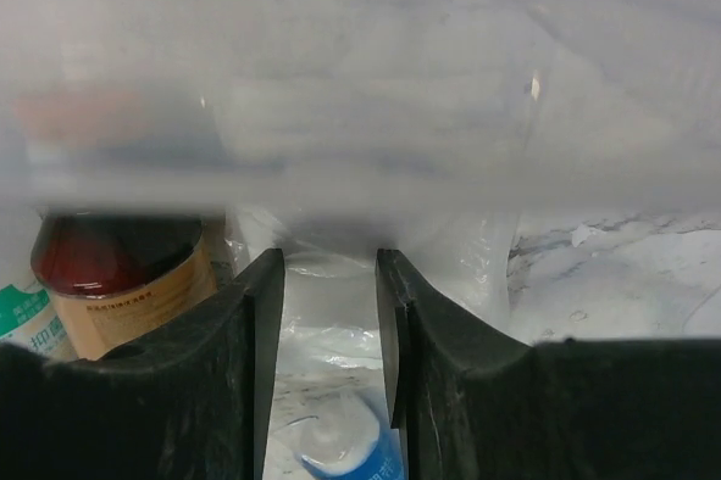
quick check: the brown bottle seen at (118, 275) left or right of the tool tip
Left.
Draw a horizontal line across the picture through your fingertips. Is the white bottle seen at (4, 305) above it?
No.
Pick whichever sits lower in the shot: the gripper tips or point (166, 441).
Point (166, 441).
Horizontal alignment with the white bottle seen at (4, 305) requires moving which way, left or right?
Left.
